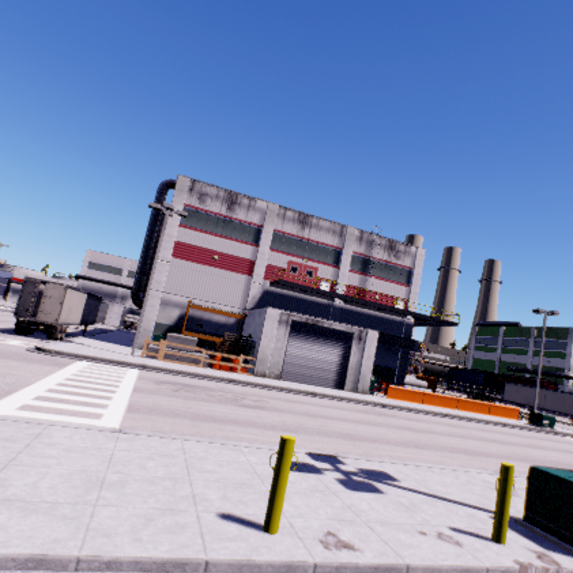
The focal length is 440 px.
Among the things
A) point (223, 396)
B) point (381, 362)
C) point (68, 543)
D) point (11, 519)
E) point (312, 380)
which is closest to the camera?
point (68, 543)

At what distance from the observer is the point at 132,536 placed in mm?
4903

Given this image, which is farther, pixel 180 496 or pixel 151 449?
pixel 151 449

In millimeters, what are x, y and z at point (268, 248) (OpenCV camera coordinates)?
(-1464, -3397, 39513)

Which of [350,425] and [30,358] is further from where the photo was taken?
[30,358]

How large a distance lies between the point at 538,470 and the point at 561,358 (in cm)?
7840

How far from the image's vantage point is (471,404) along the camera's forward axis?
35012mm

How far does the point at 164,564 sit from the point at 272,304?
3487 centimetres

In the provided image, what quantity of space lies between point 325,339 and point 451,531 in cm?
2569

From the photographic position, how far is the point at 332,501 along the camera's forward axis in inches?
283

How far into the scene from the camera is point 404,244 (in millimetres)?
43728

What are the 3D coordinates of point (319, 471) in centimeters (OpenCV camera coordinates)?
(70, 380, 887)

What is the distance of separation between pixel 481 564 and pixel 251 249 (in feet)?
114

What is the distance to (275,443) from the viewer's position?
1201cm

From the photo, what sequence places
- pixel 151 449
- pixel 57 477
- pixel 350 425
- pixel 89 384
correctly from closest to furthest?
pixel 57 477 < pixel 151 449 < pixel 89 384 < pixel 350 425

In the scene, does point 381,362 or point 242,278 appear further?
point 381,362

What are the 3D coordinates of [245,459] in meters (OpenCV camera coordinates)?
(-0.79, 3.49, 8.83)

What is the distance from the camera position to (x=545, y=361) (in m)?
75.3

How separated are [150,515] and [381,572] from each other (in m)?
2.94

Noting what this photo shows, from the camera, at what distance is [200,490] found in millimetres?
6665

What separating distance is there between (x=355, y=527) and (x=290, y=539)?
1252mm

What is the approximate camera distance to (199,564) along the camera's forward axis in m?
4.66

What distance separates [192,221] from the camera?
38.2 metres
